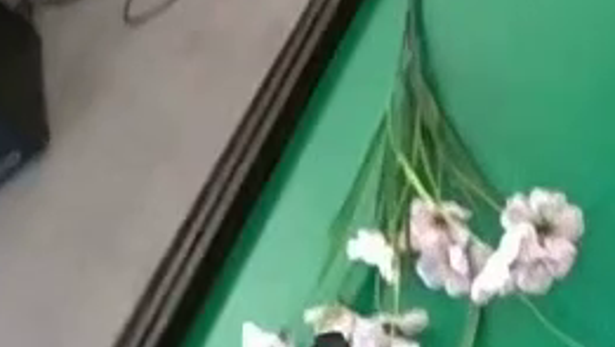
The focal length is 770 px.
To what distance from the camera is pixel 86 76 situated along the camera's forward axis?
2.458m

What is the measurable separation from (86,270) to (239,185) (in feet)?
5.306

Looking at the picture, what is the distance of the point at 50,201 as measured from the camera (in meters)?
2.235

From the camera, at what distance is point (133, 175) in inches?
82.00

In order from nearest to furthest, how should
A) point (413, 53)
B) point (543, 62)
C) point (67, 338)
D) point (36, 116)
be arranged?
point (543, 62) < point (413, 53) < point (67, 338) < point (36, 116)

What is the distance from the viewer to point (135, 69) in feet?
7.627

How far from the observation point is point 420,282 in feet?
1.222

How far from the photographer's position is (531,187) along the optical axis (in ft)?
1.204

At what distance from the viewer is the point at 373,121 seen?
454 mm

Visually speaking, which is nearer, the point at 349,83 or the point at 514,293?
the point at 514,293

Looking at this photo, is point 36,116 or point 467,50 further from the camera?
point 36,116

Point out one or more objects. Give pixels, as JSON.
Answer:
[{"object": "white spray", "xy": [470, 265]}]

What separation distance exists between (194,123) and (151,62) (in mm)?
340

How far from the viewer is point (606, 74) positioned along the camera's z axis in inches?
14.72

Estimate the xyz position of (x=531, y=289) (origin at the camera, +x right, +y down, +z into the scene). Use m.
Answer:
(0.101, 0.052, 0.334)

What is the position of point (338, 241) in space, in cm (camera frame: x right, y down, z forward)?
(1.8, 3.7, 41.8)

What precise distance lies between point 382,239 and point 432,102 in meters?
0.095

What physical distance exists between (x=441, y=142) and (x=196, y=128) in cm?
165.6
